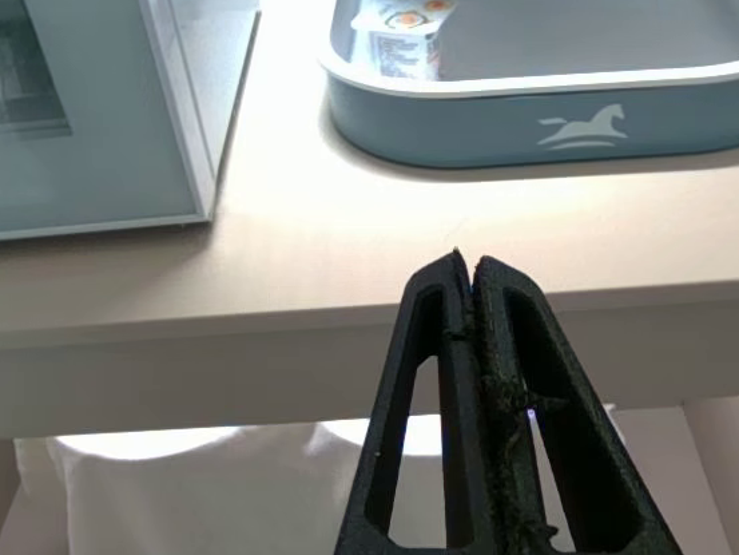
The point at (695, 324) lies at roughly 47.9 cm from the camera.
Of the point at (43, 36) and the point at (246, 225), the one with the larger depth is the point at (246, 225).
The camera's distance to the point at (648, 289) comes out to 46.2 cm.
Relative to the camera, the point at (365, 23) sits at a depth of 60.7 cm.
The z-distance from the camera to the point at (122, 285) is 50.8 cm.
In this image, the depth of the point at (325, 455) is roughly 73.6 cm.
